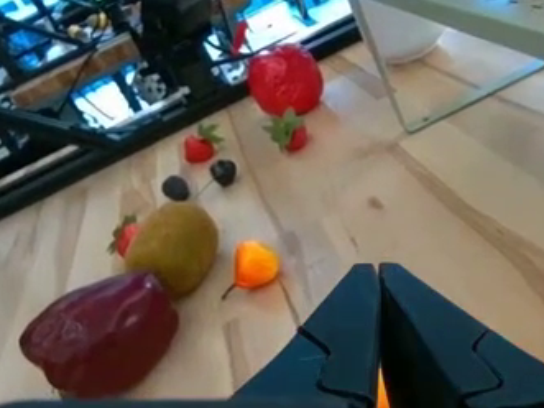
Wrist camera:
TCP approach distance the strawberry @ (285, 129) (mm): 393
fingertips → the dark round fruit @ (176, 186) (mm): 436
the strawberry @ (285, 129) left/right of gripper: left
